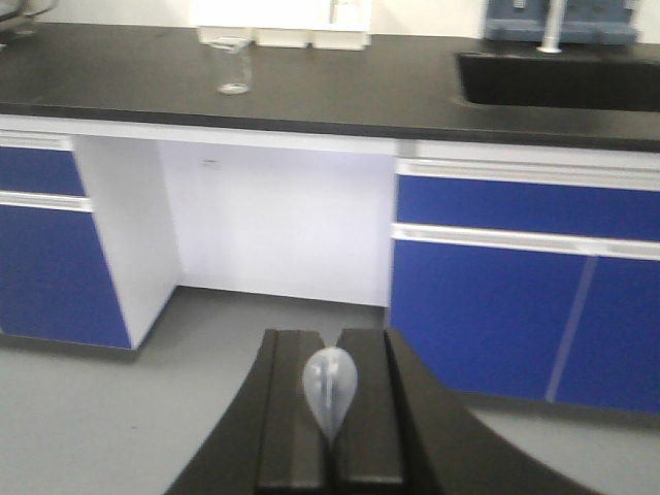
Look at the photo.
<question>Please tell me the depth of point x=75, y=256 as seen from the camera. Use centimetres. Leave out the unit.</question>
<answer>119.6</answer>
<question>Give me the range from the camera to point x=305, y=57. Use centimetres. Leave out the unit.</question>
<answer>130.9</answer>
<question>What distance separates point x=305, y=57 from point x=46, y=260 (centimetres)? Leave out the unit.</question>
<answer>80.3</answer>
<question>Which one is more in the foreground, point x=59, y=369 or point x=92, y=176?</question>
<answer>point x=92, y=176</answer>
<question>how far away is point x=547, y=323 from point x=92, y=176
Use centimetres. Leave out the unit.</question>
<answer>102.0</answer>
<question>Point x=580, y=301 vs point x=46, y=260, which is nearer the lens?</question>
<answer>point x=580, y=301</answer>
<question>Find the depth of point x=547, y=323. Use centimetres. Leave out the unit.</question>
<answer>107.4</answer>
<question>Between point x=580, y=301 and point x=59, y=369, how far is it (centimetres)? Leave out the unit.</question>
<answer>129.8</answer>
